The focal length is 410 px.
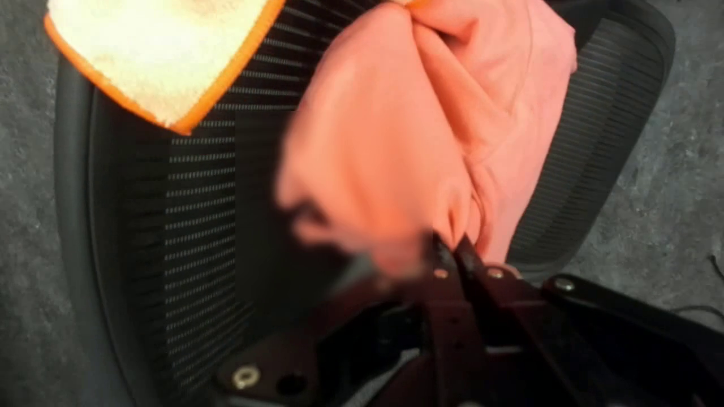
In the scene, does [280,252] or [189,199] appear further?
[280,252]

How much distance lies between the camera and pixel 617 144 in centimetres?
73.1

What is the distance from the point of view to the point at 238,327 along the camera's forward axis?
1.099 feet

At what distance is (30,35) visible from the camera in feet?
3.52

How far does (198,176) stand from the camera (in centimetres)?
24.1

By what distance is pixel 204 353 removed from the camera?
0.991 ft

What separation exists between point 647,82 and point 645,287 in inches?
35.65

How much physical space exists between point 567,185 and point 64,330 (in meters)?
1.61

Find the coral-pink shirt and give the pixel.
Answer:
[391,129]

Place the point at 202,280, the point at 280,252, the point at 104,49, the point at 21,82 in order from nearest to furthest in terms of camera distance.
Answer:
1. the point at 104,49
2. the point at 202,280
3. the point at 280,252
4. the point at 21,82

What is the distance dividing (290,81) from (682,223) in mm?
1395

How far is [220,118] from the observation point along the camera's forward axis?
23.9 centimetres

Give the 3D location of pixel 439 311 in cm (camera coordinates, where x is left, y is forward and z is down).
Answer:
(-1.9, 10.2, 2.6)

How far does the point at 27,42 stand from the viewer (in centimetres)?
107.7

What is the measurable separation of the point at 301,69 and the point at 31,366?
1.78 metres

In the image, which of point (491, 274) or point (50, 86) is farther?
point (50, 86)

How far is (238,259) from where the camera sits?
12.14 inches

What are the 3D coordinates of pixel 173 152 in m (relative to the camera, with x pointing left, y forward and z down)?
(0.101, 0.221, -0.028)
